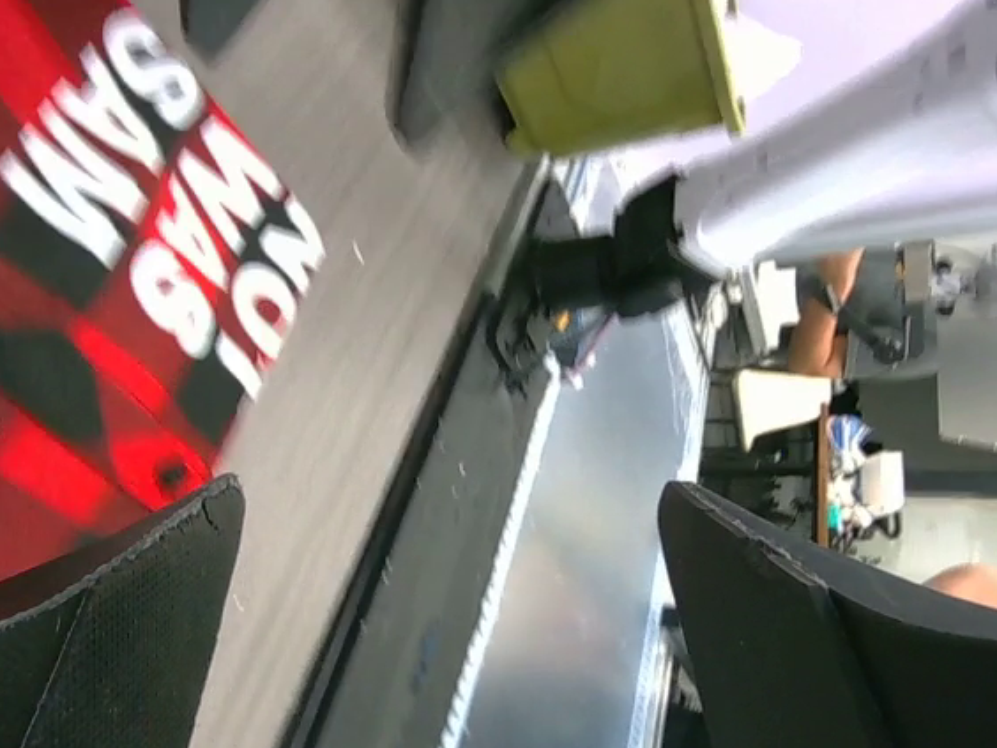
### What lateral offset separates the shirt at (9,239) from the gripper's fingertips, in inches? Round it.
That's 5 inches left.

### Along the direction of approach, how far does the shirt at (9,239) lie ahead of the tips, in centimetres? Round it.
Looks like 8 centimetres.

